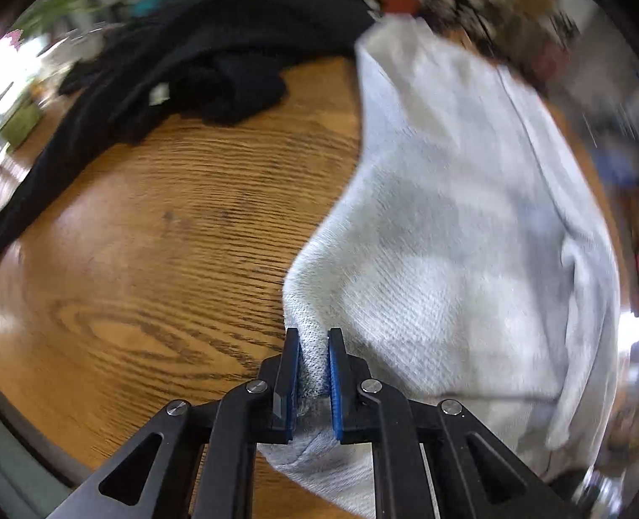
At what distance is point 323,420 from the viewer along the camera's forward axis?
0.104m

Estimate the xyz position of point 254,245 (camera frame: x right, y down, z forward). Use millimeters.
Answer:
(-40, -9, 156)

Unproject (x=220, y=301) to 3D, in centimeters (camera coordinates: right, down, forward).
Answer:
(-5.9, 2.5, 14.5)

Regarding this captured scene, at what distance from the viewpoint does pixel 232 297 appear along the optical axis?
0.480 feet

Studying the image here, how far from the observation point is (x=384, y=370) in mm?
126

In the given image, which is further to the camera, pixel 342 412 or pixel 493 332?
pixel 493 332

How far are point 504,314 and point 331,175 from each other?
0.160 m

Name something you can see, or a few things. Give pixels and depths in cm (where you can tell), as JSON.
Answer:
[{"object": "grey sweater", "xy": [463, 216], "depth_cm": 16.4}, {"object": "black garment", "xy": [181, 66]}, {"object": "wooden table", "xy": [156, 233], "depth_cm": 15.2}]

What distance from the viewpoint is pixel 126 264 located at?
14.4 cm

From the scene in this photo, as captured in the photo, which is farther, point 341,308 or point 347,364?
point 341,308

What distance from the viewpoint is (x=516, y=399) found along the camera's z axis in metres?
0.130

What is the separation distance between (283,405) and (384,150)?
6.59 inches

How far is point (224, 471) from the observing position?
4.1cm

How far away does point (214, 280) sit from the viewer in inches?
5.82

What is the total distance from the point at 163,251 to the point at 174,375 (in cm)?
8.0

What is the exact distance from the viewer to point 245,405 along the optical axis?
0.065m

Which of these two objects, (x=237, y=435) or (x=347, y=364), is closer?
(x=237, y=435)

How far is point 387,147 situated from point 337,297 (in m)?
0.114
